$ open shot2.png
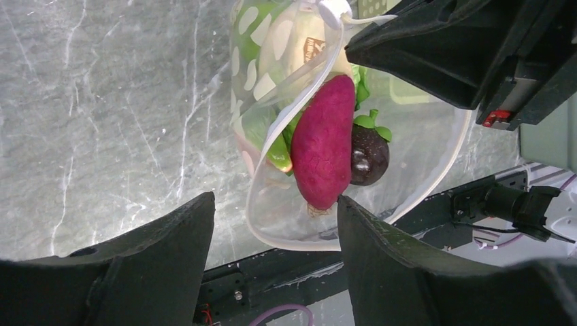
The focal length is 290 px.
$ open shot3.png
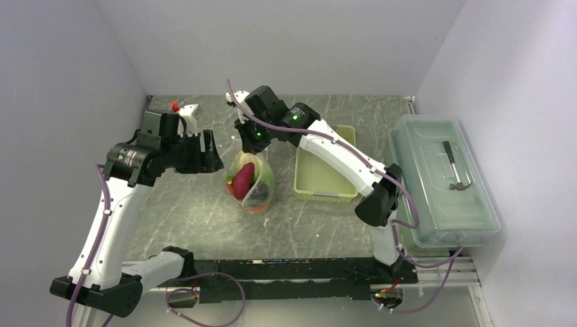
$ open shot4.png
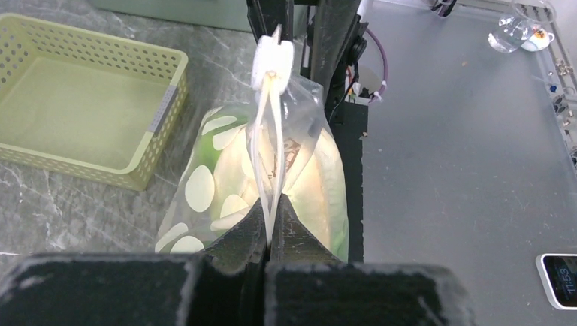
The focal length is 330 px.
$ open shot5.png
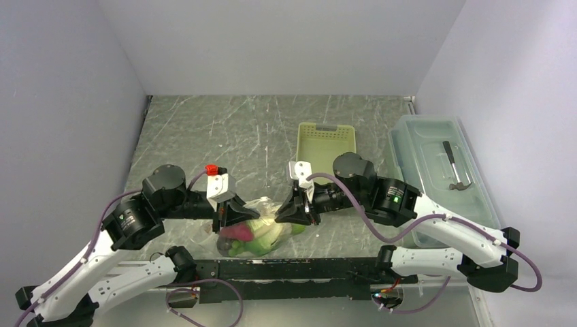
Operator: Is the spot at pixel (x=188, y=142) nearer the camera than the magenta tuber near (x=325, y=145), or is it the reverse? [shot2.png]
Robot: the magenta tuber near (x=325, y=145)
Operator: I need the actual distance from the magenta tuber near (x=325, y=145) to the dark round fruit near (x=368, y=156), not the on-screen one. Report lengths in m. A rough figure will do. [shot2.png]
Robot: 0.07 metres
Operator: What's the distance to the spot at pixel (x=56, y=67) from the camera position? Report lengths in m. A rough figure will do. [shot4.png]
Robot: 0.54 metres
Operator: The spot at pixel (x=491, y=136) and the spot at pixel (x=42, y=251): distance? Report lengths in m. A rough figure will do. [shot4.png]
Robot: 0.73 metres
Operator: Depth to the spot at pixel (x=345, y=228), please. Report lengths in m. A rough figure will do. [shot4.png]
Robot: 0.19 metres
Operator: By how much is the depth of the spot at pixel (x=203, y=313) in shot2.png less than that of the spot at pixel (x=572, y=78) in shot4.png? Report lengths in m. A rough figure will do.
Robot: 0.25 metres
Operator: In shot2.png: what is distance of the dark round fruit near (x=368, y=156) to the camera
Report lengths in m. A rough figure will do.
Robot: 0.28 metres
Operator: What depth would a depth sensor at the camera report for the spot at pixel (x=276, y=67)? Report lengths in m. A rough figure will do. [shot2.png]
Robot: 0.23 metres
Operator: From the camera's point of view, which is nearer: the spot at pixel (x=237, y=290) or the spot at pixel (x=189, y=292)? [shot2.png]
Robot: the spot at pixel (x=189, y=292)
